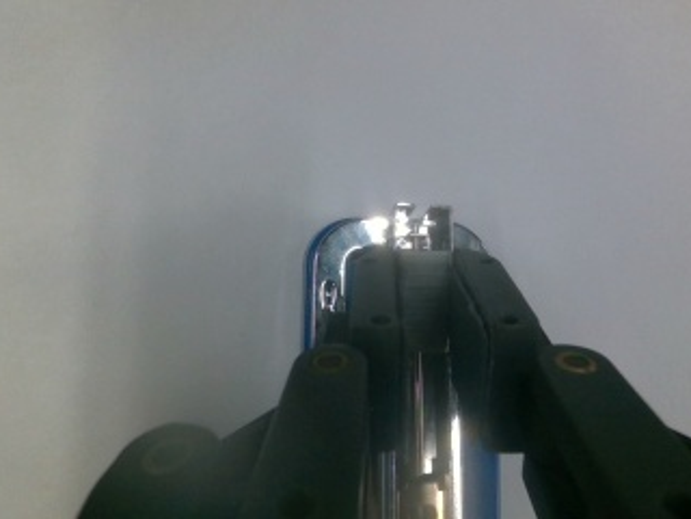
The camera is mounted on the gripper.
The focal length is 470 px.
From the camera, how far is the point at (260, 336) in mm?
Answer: The camera is 145 mm from the point at (260, 336).
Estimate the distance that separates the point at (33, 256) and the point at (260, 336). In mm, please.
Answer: ~72 mm
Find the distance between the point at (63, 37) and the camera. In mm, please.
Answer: Maybe 166 mm.
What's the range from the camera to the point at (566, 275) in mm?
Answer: Looks like 154 mm.
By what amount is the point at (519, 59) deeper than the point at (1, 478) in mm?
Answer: I'd say 40 mm.
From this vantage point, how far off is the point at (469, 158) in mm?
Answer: Maybe 162 mm.
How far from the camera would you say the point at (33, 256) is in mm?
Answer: It's 148 mm away.
